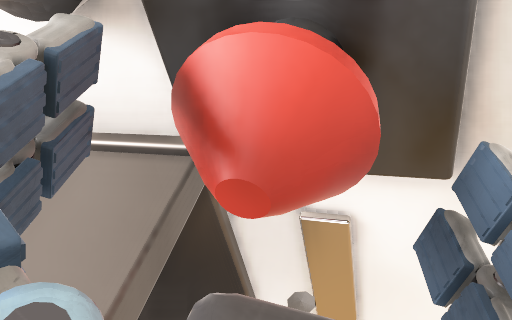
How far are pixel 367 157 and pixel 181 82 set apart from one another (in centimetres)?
6.0

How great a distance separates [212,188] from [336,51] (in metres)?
0.05

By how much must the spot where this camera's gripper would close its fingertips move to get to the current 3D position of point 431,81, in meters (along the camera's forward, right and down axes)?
(0.013, 0.057, -0.024)

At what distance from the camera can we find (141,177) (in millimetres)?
225

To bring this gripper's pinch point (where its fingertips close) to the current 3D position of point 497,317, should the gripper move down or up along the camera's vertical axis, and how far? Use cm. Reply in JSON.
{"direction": "down", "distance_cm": 4.6}

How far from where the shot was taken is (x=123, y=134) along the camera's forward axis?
0.25 metres

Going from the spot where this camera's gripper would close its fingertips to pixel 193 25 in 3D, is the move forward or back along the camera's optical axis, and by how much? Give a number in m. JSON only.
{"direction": "forward", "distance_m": 0.025}

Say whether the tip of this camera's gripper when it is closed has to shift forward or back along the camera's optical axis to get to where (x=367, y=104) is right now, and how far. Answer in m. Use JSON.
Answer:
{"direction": "back", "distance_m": 0.024}

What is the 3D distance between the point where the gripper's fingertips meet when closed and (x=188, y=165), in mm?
87

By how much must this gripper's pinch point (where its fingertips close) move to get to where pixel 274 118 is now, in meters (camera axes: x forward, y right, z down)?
(-0.032, -0.002, -0.006)

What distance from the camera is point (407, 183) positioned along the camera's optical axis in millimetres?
215

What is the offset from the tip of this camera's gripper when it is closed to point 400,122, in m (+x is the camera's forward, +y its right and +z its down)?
(0.029, 0.051, -0.010)

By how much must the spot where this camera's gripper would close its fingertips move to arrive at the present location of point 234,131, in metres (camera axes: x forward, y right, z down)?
(-0.031, -0.012, -0.003)

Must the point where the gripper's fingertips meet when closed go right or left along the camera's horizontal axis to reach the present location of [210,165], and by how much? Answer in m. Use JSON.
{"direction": "left", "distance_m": 0.019}

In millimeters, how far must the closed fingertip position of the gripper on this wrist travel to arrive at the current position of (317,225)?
108

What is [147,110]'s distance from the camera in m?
0.23

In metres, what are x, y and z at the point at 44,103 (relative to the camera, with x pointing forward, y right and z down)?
(0.108, -0.051, -0.014)

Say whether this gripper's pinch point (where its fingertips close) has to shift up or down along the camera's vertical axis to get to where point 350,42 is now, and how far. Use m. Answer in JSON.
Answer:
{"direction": "up", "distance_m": 0.038}

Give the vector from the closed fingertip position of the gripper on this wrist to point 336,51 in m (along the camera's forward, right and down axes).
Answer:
(-0.026, 0.015, -0.025)

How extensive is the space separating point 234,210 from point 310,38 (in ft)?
0.17
